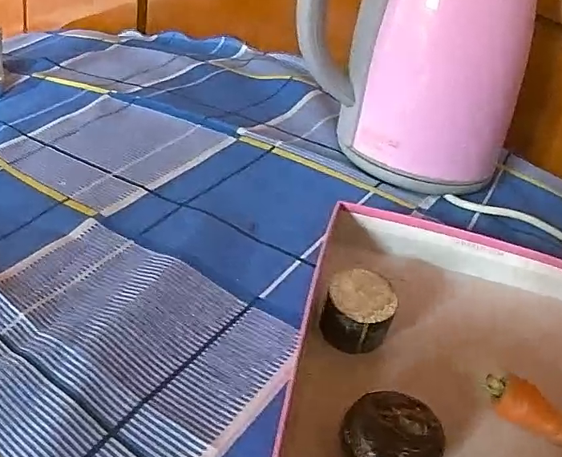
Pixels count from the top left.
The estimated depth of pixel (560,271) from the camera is 0.284 m.
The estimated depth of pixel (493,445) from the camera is 0.197 m.
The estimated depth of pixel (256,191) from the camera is 0.361 m.
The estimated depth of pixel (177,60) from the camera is 0.613 m.
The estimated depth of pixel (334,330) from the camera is 0.233 m.
